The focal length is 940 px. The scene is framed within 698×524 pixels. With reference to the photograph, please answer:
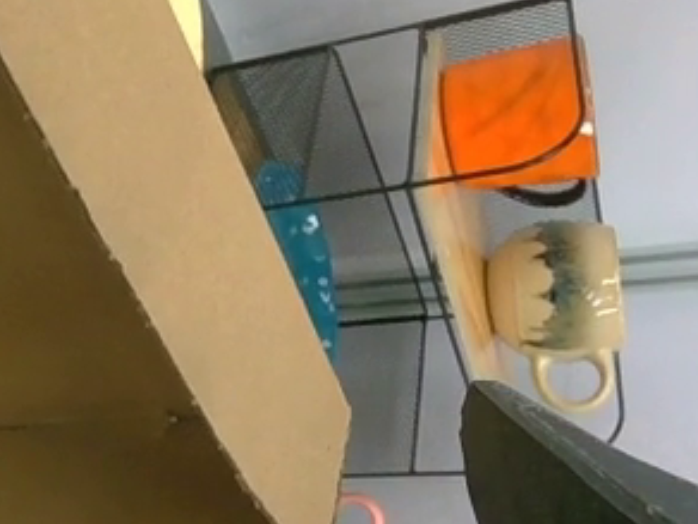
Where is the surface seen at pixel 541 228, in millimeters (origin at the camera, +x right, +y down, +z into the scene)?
(133, -24, 684)

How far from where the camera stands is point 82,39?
0.163 meters

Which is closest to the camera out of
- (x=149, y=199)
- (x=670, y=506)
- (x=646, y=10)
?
(x=670, y=506)

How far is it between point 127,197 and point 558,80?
434 mm

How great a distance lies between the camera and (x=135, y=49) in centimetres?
18.2

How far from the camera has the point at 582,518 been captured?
10.3 cm

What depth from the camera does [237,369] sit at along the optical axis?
0.219 m

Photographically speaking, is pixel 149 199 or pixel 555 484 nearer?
pixel 555 484

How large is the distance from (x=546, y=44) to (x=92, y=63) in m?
0.466

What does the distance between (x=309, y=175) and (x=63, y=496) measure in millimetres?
477

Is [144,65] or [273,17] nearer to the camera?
[144,65]

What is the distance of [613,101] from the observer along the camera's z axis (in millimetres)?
760

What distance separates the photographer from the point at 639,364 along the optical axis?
813mm

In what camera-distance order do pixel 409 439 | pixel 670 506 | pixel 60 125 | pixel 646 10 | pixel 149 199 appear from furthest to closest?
pixel 409 439 → pixel 646 10 → pixel 149 199 → pixel 60 125 → pixel 670 506

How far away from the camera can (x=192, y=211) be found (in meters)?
0.202

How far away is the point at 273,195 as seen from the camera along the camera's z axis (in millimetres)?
667

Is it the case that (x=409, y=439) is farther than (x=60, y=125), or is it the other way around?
(x=409, y=439)

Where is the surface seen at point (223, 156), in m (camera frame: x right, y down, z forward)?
(-0.030, -0.025, 0.218)

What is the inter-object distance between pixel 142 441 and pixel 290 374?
0.075 metres

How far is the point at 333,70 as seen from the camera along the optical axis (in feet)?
2.130

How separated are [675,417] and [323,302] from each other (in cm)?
28.9

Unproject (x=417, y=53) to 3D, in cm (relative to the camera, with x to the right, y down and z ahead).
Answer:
(4.1, -13.1, 60.0)

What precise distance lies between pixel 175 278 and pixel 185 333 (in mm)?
12
